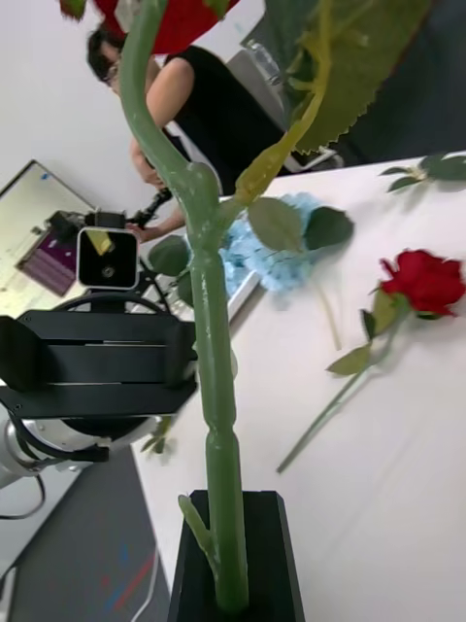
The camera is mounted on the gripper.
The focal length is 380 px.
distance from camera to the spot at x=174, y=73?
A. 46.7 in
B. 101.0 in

A. 46.7 in

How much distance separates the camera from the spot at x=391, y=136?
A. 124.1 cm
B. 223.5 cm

B. 223.5 cm

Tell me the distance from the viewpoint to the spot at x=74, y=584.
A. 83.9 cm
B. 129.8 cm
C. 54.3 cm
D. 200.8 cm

D. 200.8 cm

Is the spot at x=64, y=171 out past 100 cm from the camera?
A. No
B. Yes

B. Yes

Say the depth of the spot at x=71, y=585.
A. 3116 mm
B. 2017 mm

B. 2017 mm

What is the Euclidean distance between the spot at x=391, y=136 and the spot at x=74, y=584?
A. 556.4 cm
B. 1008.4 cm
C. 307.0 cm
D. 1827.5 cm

C. 307.0 cm

